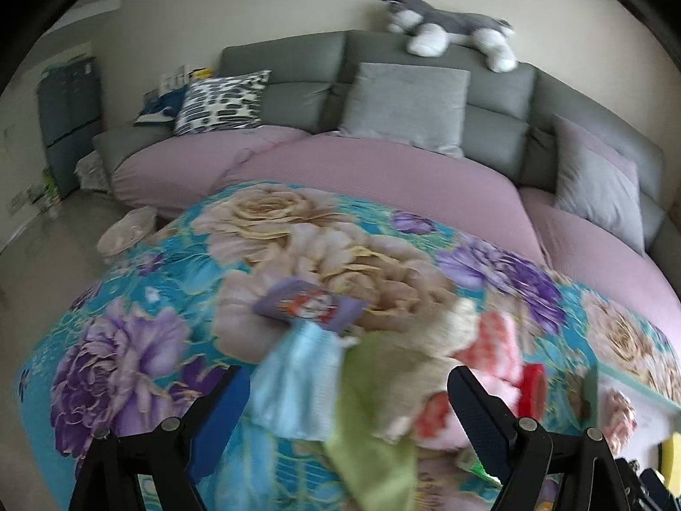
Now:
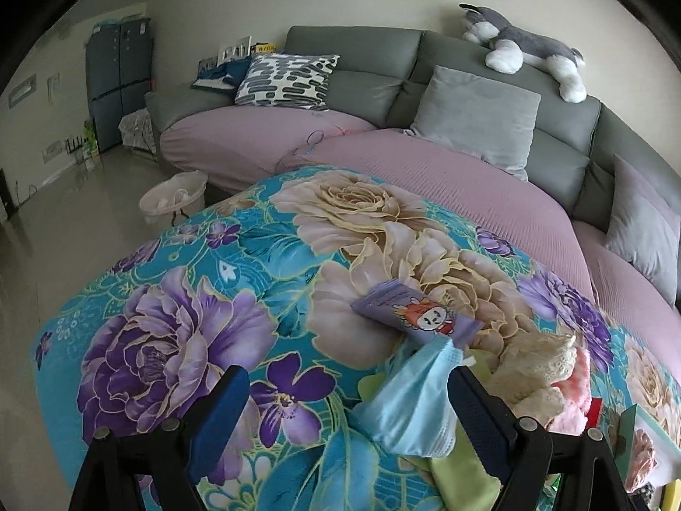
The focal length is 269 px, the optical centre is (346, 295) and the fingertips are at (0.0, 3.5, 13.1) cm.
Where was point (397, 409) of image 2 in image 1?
[269, 394]
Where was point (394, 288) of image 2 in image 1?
[290, 285]
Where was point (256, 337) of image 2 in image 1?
[173, 346]
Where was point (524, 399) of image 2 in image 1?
[403, 375]
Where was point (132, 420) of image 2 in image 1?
[87, 427]
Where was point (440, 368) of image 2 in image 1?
[307, 351]
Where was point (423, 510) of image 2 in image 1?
[325, 496]
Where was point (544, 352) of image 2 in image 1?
[425, 321]
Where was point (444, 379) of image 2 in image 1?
[313, 362]
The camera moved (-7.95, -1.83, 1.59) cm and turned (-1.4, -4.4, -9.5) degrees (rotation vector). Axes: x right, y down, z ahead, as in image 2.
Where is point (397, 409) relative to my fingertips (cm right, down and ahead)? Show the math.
In image 1: (269, 394)
Lens distortion: too large to triangulate
Depth by eye ≈ 15.3 cm
Right of the camera ≈ 3.1 cm
Down from the camera ≈ 7.0 cm
From the fingertips = (right, down, depth) - fingertips = (3.1, 7.0, 15.3) - (0.0, 3.5, 13.1) = (3.1, 3.5, 2.2) cm
Would closing now pinch that exact spot? no
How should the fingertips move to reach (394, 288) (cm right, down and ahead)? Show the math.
In image 1: (290, 285)
Lens distortion: small
Without the rotation = (290, 285) rotated by (1.4, 4.4, 9.5) degrees = (314, 271)
Shift in x = 314 - 394 = -80 px
Pixels from centre = 314 - 346 = -32 px
Depth = (focal length · move right - pixels from centre · move ahead) / shift = (269 · (-7.95) - (-32) · 1.59) / (-80) = (-2138.55 - (-50.88)) / (-80) = -2087.67 / (-80) = 26.1 cm
Right of the camera = (x - centre x) · depth / focal length = (394 - 346) · 26.1 / 269 = 4.7 cm
Down from the camera = (y - centre y) · depth / focal length = (288 - 295) · 26.1 / 269 = -0.7 cm
From the fingertips = (right, down, depth) - fingertips = (4.7, -0.7, 26.1) - (0.0, 3.5, 13.1) = (4.7, -4.2, 13.0) cm
Would closing now pinch that exact spot? no
